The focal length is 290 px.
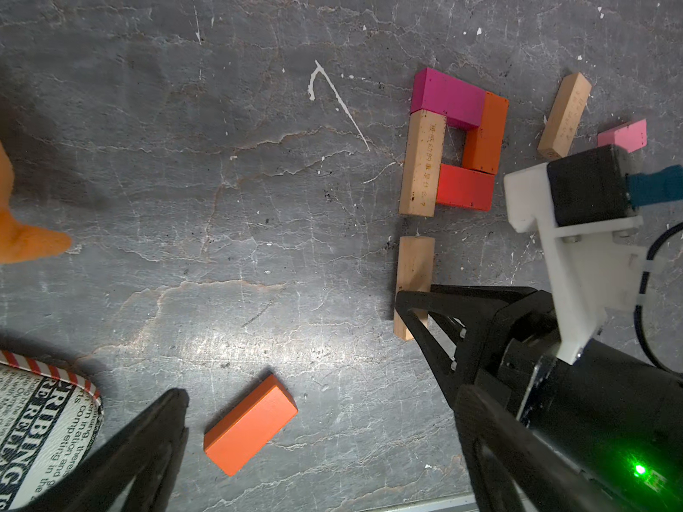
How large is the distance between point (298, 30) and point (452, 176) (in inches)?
6.04

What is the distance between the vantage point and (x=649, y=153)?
380 millimetres

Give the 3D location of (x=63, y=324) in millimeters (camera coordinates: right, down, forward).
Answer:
(-162, 37, 159)

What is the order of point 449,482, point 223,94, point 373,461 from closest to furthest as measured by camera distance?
point 223,94
point 373,461
point 449,482

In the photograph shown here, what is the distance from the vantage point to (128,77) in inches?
6.08

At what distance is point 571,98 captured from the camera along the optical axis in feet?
0.940

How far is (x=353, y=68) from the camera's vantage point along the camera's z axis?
20.8cm

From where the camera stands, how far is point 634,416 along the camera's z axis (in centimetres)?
12.9

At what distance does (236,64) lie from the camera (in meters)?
0.176

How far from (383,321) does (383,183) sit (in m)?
0.108

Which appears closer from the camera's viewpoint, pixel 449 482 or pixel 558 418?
pixel 558 418

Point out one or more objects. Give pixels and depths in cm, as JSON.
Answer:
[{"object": "orange block", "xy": [487, 132], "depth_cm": 24.9}, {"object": "magenta block", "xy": [447, 97], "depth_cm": 22.7}]

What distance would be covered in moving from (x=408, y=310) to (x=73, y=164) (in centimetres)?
22.6

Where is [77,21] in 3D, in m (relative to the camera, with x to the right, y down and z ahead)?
(-0.143, -0.119, 0.142)

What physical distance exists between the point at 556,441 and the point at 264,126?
0.230 meters

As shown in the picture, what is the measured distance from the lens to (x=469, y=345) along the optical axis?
0.169 meters

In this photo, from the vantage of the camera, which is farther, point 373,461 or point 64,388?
point 373,461

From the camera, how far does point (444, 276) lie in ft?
0.889
